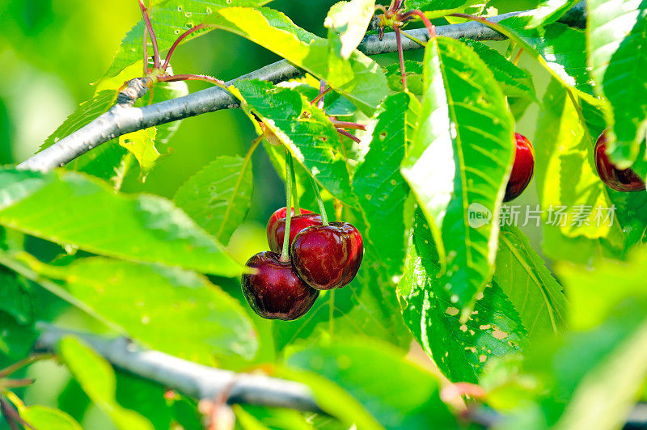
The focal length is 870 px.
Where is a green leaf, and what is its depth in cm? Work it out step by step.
Location: (460, 163)
Edge pixels: (458, 42), (467, 314)
Apparent size = √((467 - 458)² + (314 - 42)²) = 272 px
Physical size ≈ 7.2 cm
Distance from the camera = focal length · physical size / apparent size = 870 · 7.2 / 272 = 23.0 cm
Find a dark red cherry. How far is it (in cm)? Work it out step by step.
Location: (276, 288)
Edge pixels: (247, 263), (305, 313)
Apparent size = √((305 - 247)² + (313 - 263)²) = 77 px
Physical size ≈ 2.7 cm
Distance from the camera = focal length · physical size / apparent size = 870 · 2.7 / 77 = 30.5 cm
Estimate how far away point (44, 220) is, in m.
0.20
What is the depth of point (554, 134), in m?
0.35
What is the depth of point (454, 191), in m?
0.23
